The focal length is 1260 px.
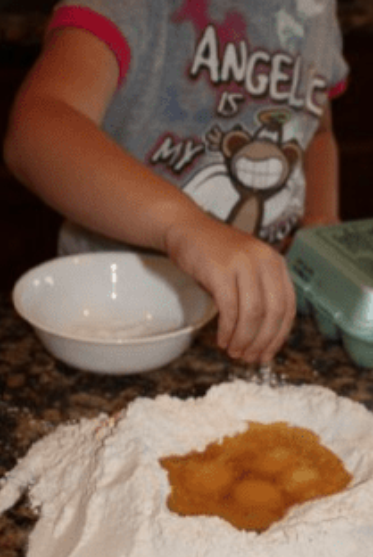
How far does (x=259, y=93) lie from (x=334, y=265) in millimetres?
369

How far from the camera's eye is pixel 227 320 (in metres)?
0.87

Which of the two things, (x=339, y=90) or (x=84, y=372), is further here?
(x=339, y=90)

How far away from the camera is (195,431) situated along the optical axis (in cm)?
89

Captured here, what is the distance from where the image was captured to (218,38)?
1319 mm

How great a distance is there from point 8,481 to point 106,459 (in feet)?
0.25

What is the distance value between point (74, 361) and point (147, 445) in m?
0.17

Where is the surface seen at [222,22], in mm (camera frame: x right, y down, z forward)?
(37, -270, 1320)

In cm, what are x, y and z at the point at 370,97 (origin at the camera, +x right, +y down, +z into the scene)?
(31, -31, 213)

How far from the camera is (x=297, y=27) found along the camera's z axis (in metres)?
1.38

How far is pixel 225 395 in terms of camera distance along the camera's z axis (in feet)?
3.08

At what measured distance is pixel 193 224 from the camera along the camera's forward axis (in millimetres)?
894

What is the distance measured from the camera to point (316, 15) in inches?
55.3

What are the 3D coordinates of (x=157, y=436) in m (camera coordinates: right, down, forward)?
(-0.02, 0.11, 0.87)

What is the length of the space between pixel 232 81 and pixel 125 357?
0.46 meters

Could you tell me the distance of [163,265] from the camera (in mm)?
1098

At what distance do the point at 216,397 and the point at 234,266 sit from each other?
0.12m

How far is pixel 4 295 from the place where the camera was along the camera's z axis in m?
1.15

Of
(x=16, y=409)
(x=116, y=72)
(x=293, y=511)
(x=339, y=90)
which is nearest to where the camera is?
(x=293, y=511)

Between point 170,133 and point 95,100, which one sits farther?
point 170,133

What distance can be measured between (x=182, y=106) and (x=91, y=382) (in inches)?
16.3

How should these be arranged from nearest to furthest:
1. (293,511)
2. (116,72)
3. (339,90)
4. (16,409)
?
1. (293,511)
2. (16,409)
3. (116,72)
4. (339,90)

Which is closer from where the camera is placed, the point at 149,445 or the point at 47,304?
the point at 149,445
